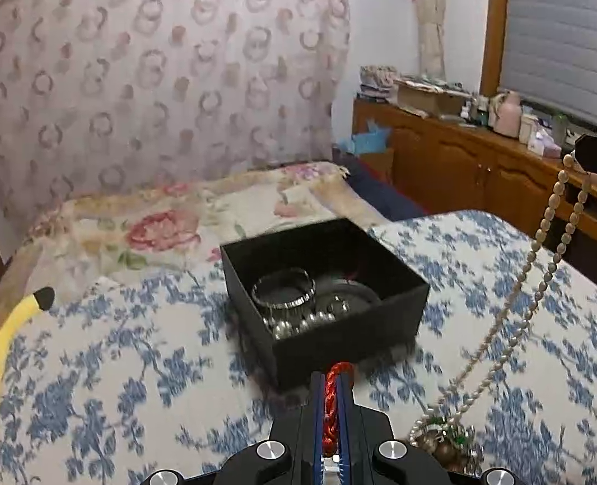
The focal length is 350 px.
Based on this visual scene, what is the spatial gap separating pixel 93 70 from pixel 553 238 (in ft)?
7.933

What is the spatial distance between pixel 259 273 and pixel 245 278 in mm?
14

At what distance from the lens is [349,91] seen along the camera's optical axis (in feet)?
7.247

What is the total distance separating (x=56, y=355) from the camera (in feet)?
0.827

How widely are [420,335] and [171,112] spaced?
1958mm

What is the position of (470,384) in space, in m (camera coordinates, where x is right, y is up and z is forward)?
(0.134, -0.108, 0.228)

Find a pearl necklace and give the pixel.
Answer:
(523, 276)

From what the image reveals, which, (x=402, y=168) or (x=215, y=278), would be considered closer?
(x=215, y=278)

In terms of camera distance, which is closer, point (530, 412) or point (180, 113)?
point (530, 412)

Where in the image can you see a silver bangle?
(284,289)

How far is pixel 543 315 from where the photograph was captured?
0.293m

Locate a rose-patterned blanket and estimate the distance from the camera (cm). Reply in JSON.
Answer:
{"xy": [175, 229], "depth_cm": 106.1}

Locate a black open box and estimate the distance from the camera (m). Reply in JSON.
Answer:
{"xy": [326, 302], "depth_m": 0.310}

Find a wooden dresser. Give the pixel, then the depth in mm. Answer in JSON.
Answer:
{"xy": [488, 162], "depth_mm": 1382}

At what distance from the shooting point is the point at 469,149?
57.92 inches

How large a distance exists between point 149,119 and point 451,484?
2093mm

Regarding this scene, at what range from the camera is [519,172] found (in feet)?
4.053

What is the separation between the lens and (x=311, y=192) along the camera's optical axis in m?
1.281

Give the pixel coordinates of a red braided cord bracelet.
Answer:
(331, 414)

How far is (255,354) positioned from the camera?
262mm

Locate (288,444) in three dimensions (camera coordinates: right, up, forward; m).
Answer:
(-0.004, -0.052, 0.078)

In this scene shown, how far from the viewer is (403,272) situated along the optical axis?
271 mm

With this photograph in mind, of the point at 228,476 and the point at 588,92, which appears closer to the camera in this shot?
the point at 228,476
